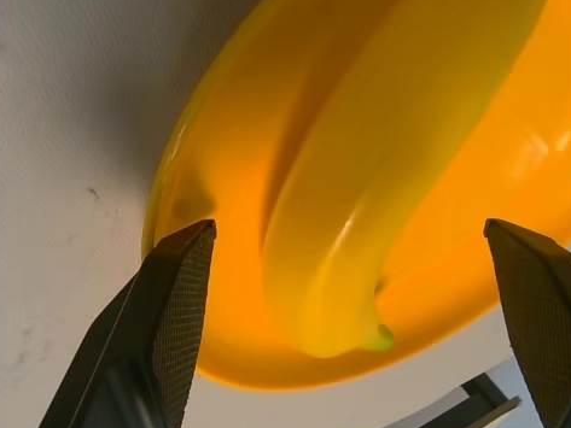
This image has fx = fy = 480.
> Can you estimate how far the spot at (256, 45) is from the spot at (319, 59)? (in mm) No need to be exact. Number only.
17
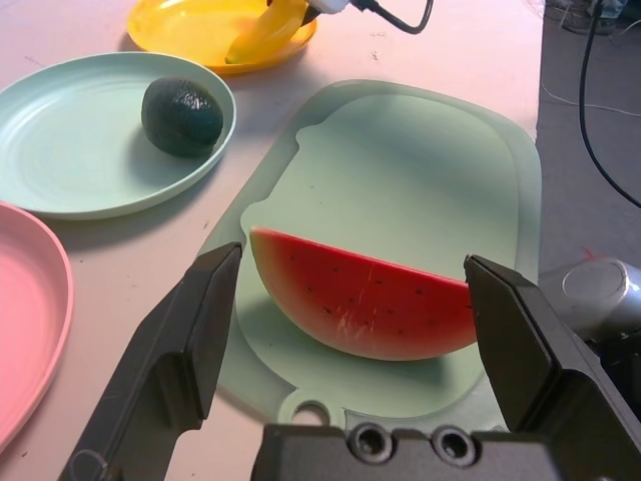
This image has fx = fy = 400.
> Can you estimate how far the spot at (456, 153) is from the watermelon wedge at (365, 305)? (in mm) No need to be exact. Number only.
206
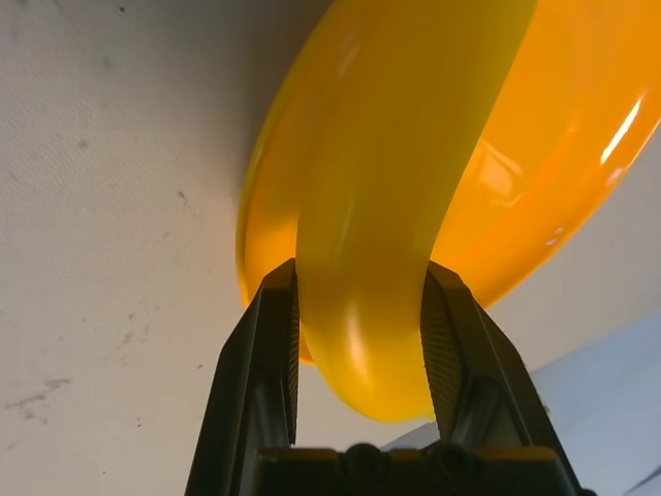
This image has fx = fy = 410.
> Can you estimate how far the banana at (383, 207) is from the spot at (431, 40)? (in mm) No need to be exact. Number only.
38
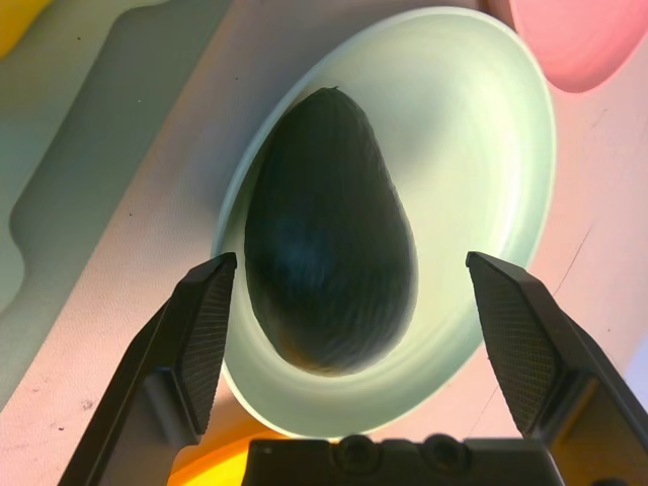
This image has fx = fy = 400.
> Can you estimate how far the avocado at (329, 243) is from the mint green plate at (476, 171)? (in mm) No need to be exact. Number only.
124
